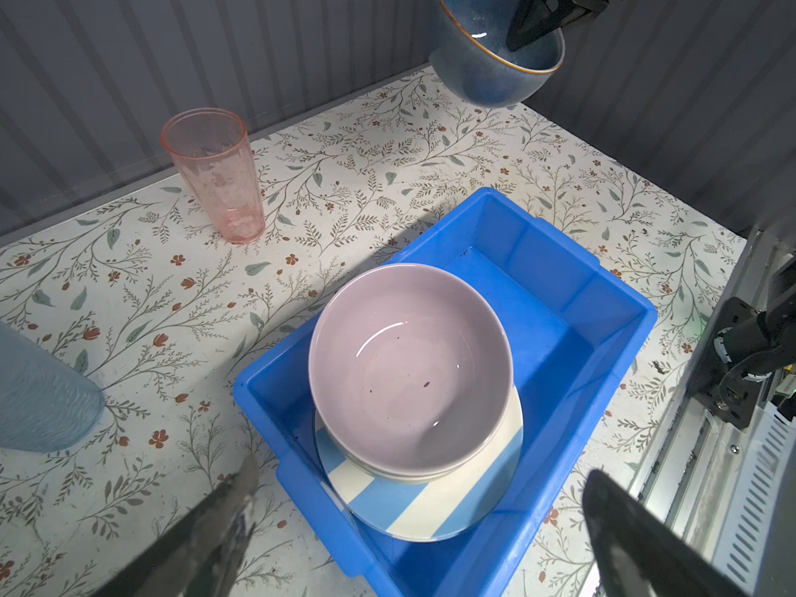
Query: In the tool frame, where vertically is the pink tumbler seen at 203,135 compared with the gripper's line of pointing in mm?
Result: Up 71 mm.
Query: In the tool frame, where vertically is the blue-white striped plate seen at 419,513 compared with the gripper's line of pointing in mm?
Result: Down 193 mm.
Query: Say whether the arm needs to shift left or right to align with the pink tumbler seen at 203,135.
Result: Left.
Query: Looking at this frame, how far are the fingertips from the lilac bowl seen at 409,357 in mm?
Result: Approx. 210 mm.
